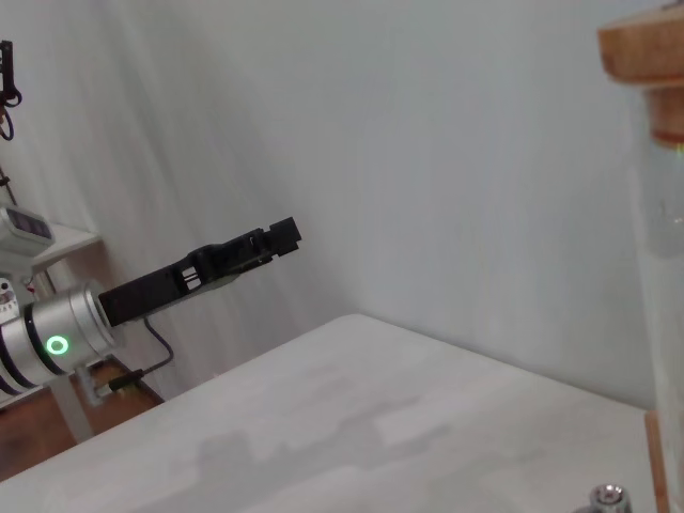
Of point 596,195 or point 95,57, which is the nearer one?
point 596,195

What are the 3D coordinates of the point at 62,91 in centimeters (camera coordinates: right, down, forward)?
(-75.7, -44.1, 172.7)

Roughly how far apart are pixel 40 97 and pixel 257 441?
64.30 inches

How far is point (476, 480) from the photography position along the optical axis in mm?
563

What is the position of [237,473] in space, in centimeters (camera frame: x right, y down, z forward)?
(-11.3, 21.9, 66.1)

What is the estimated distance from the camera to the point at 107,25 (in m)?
1.30

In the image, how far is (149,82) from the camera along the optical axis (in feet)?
4.08

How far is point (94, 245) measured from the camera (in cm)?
208.7

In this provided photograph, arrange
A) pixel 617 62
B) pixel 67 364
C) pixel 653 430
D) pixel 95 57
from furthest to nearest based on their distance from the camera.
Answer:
1. pixel 95 57
2. pixel 67 364
3. pixel 653 430
4. pixel 617 62

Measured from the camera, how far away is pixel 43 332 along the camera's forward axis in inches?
17.04

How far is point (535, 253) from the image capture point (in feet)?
2.07

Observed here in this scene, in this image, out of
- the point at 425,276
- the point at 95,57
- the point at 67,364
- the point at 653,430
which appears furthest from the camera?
the point at 95,57

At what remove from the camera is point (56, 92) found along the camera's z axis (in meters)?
1.78

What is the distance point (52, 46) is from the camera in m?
1.64

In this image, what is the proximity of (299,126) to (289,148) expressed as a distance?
0.05 m

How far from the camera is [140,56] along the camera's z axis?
122.5 cm

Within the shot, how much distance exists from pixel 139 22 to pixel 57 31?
1.730 ft

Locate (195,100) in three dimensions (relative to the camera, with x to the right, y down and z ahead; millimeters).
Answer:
(-264, -269, 1113)

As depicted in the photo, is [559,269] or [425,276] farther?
[425,276]

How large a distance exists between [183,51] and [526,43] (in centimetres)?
69.5

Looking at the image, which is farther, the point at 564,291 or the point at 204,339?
the point at 204,339

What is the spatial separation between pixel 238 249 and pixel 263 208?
0.61 metres

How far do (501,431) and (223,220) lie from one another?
73.7cm
